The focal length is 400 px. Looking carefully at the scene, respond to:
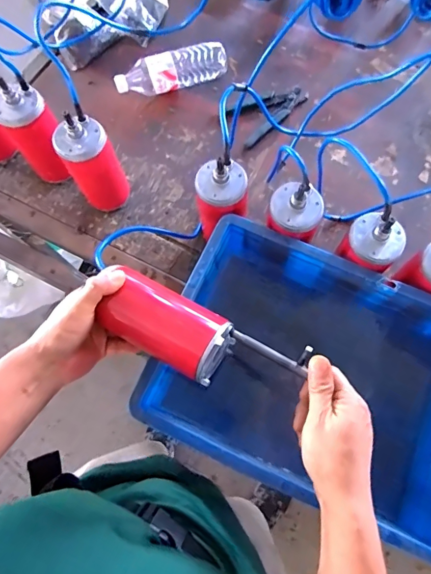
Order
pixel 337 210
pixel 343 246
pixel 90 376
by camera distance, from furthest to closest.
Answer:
pixel 90 376 → pixel 337 210 → pixel 343 246

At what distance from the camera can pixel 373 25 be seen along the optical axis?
0.820 m

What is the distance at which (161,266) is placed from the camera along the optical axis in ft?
2.318

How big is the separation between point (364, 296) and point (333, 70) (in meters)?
0.514

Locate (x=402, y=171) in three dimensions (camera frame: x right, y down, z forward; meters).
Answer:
(0.359, -0.221, 0.734)

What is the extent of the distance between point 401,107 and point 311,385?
632 millimetres

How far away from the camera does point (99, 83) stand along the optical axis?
83.2cm

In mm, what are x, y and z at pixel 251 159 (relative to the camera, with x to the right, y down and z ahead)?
(70, -246, 755)

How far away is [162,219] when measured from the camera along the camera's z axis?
72.9 cm

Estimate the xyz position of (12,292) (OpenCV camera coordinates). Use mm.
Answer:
(-640, 13, 1312)

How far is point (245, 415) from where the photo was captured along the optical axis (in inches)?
23.52

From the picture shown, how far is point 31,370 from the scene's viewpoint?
0.441 meters

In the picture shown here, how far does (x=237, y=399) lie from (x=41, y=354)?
0.939 feet

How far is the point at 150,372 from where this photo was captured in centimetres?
50.9

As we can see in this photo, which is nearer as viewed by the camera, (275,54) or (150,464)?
(150,464)

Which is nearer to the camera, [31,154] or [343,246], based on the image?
[343,246]

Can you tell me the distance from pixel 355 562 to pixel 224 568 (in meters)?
0.134

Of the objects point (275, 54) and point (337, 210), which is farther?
point (275, 54)

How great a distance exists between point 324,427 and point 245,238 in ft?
0.977

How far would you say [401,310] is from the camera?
22.25 inches

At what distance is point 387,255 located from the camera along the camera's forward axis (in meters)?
0.517

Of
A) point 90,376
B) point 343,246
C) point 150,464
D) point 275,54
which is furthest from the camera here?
point 90,376

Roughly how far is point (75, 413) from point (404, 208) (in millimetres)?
1174
